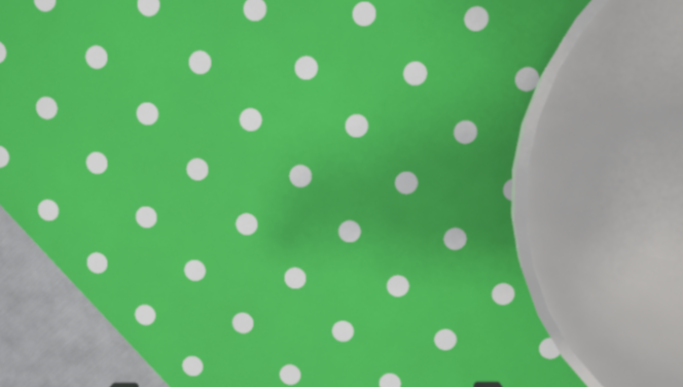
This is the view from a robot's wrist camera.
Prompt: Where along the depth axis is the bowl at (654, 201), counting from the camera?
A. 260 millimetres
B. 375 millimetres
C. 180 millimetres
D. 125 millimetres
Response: C

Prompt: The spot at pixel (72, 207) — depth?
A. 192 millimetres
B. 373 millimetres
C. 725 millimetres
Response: A

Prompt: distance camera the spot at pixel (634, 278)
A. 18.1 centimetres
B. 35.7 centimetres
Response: A

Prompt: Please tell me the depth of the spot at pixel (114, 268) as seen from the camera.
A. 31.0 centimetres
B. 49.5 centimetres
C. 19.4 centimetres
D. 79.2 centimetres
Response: C

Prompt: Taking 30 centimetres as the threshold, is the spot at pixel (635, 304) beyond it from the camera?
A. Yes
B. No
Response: B

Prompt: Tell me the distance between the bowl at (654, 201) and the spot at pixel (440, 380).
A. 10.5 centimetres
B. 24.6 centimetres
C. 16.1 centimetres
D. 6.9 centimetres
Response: A

